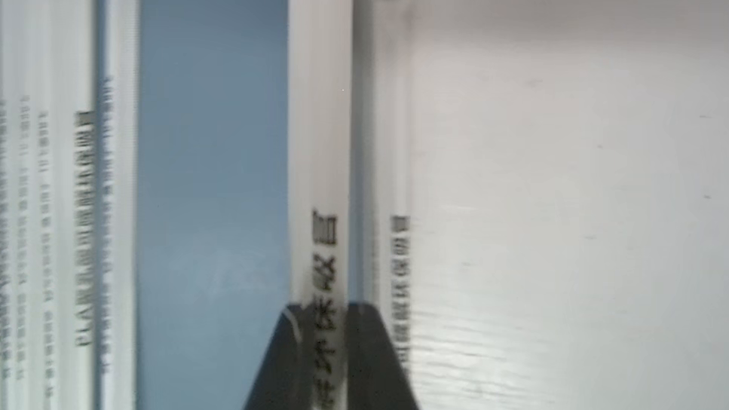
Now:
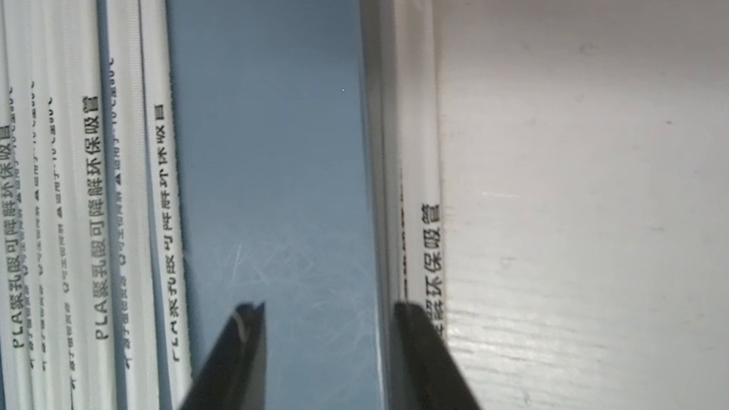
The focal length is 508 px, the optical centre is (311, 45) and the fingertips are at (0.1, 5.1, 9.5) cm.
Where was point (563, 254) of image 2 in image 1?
[512, 260]
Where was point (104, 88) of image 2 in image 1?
[99, 104]
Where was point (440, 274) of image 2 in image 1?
[407, 278]
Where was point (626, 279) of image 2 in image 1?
[564, 282]
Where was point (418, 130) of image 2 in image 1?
[391, 149]
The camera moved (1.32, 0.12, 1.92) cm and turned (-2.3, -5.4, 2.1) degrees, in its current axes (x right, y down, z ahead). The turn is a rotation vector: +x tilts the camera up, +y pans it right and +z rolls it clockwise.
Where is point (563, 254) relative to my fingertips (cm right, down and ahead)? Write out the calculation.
Same point in image 1: (512, 260)
Lens distortion: small, but non-square pixels can throw off triangulation
Estimated depth ≈ 15.8 cm
Right of the camera ≈ 7.8 cm
Down from the camera ≈ 6.1 cm
From the fingertips = (right, down, depth) − fingertips = (7.8, 6.1, 15.8) − (0.1, 5.1, 9.5) = (7.7, 1.0, 6.3) cm
Between the fingers? no
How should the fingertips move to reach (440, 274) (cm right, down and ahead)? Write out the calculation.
Same point in image 1: (407, 278)
Lens distortion: small
Without the rotation = (407, 278) rotated by (2.3, 5.4, -2.1) degrees = (464, 254)
Parallax in x = 464 − 440 = 24 px
Pixels from centre = 464 − 311 = 153 px
Depth = (focal length × move right − pixels from centre × move ahead) ÷ parallax = (508 × 1.32 − 153 × 1.92) ÷ 24 = (670.56 − 293.76) ÷ 24 = 376.8 ÷ 24 = 15.7 cm
Right of the camera ≈ 4.0 cm
Down from the camera ≈ 6.6 cm
From the fingertips = (right, down, depth) − fingertips = (4.0, 6.6, 15.7) − (0.1, 5.1, 9.5) = (3.9, 1.5, 6.2) cm
Between the fingers? no
